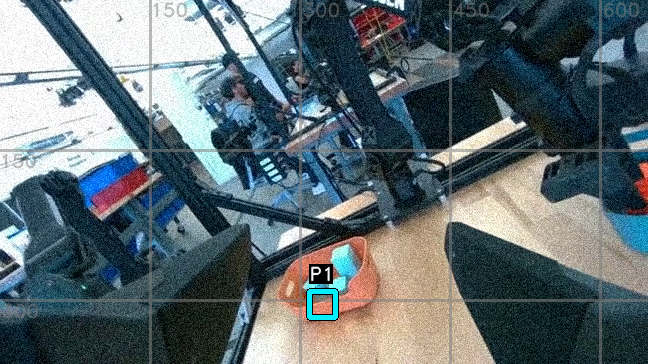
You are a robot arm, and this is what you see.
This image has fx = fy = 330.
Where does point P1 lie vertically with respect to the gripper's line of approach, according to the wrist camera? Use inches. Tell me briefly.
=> 11.3 inches down.
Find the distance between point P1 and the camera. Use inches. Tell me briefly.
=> Depth: 18.9 inches.
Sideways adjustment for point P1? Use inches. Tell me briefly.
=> 0.4 inches left or so.
